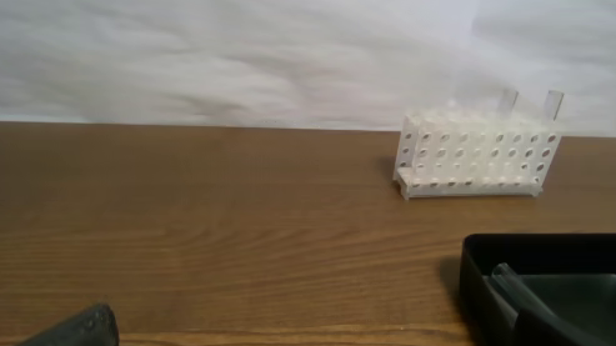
When the spot at pixel (126, 41) and the spot at pixel (109, 325) are compared by camera distance, the farther is the spot at pixel (126, 41).
Looking at the spot at pixel (163, 257) and the spot at pixel (435, 94), the camera sits closer to the spot at pixel (163, 257).
Judging by eye, the spot at pixel (219, 165) is 52.3 cm from the camera.
The camera sees the spot at pixel (545, 108) at a depth of 65.2 cm.
Judging by eye, the spot at pixel (45, 316) is 30.2 cm from the camera.
